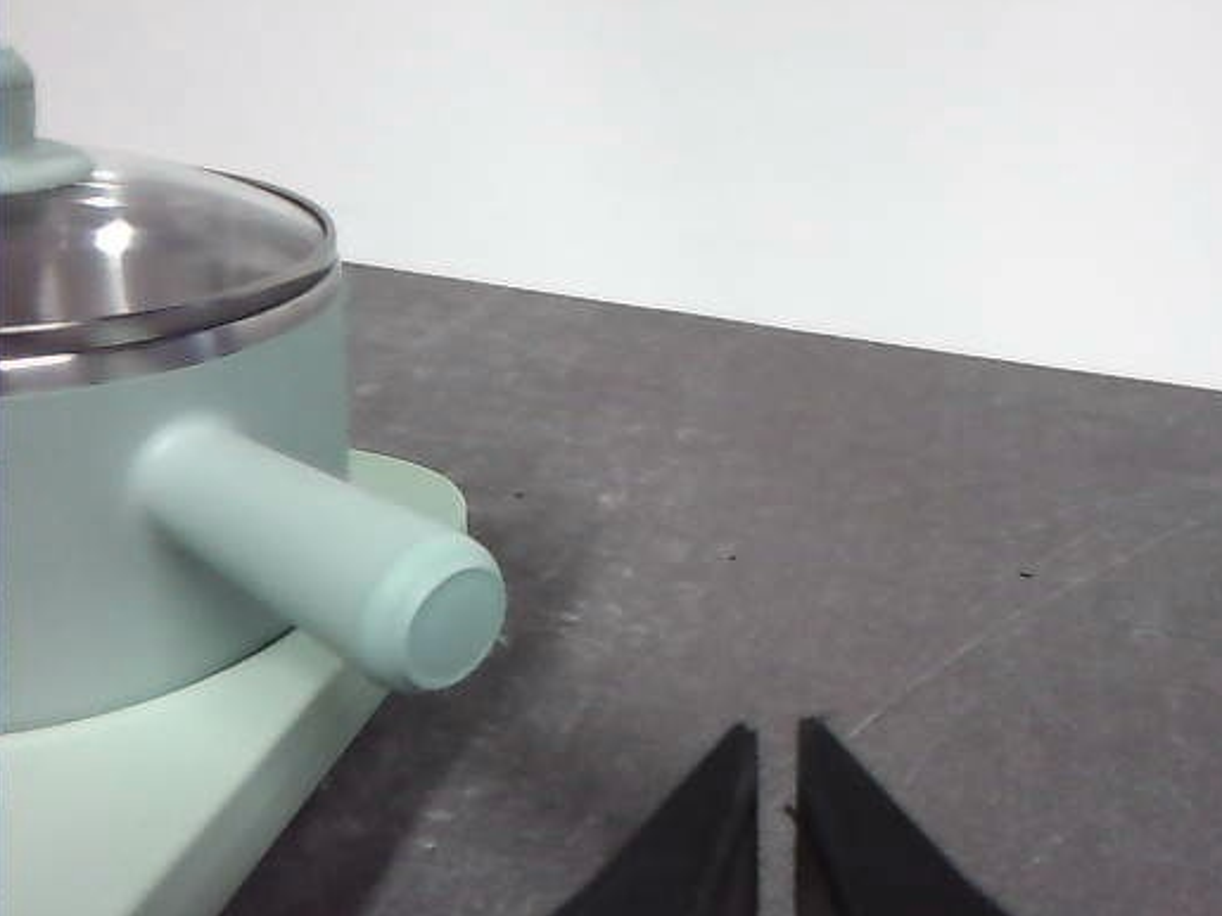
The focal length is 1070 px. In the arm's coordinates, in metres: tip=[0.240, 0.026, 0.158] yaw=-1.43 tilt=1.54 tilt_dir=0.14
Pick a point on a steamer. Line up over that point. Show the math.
Steamer: pixel (138, 530)
Where the gripper would land: below the picture
Offset right in the picture ≈ -0.136 m
Offset up in the picture ≈ 0.109 m
Picture right, in the arm's axes = (cos(yaw), sin(yaw)) = (cos(-1.43), sin(-1.43)) = (0.140, -0.990)
Picture up, in the arm's axes = (-sin(yaw), cos(yaw)) = (0.990, 0.140)
Move = offset right * picture right + offset up * picture up = -0.136 * (0.140, -0.990) + 0.109 * (0.990, 0.140) = (0.089, 0.150) m
New position = tip + move = (0.240, 0.026) + (0.089, 0.150) = (0.329, 0.176) m
Length of the move = sqrt(0.089^2 + 0.150^2) = 0.174 m
Lined up already (within 0.02 m)? 0.174 >= 0.02, so no
